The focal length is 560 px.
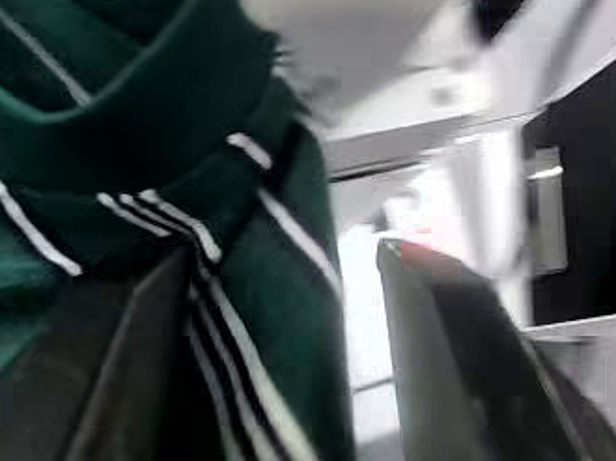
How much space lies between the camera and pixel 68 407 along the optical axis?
0.060 m

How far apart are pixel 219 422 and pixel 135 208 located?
37mm

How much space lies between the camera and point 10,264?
0.089m

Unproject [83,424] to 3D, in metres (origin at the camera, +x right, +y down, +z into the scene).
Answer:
(-0.024, 0.020, 0.059)

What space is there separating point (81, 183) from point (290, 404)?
49 mm

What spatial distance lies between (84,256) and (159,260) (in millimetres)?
22

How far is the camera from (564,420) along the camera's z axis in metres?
0.066

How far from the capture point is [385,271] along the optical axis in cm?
8.7

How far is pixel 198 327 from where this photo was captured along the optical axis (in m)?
0.090

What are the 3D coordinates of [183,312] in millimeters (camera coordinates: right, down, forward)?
(-19, 13, 86)

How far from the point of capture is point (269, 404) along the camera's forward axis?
0.092 m

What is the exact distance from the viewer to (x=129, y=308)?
71mm

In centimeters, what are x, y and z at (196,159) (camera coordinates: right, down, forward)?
(-1.9, -1.2, 9.5)

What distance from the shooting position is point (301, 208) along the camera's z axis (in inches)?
3.84

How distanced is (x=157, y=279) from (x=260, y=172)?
0.029 metres

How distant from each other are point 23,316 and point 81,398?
3.7cm

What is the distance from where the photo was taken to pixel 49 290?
0.090m
